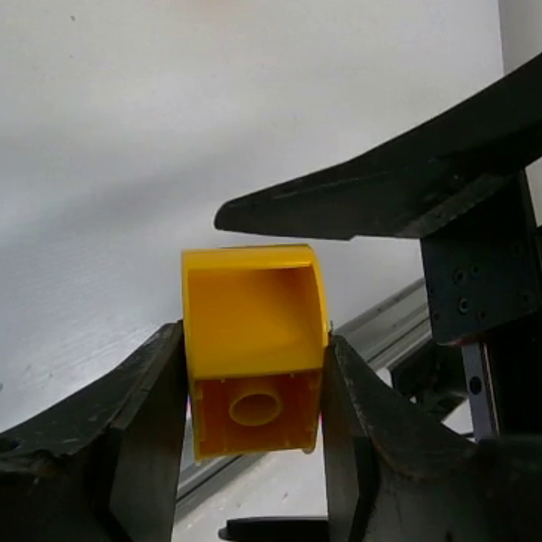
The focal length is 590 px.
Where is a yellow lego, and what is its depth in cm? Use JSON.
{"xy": [253, 301], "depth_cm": 13.6}
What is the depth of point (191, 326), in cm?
13.0
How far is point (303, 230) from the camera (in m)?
0.192
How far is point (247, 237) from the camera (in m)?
0.462
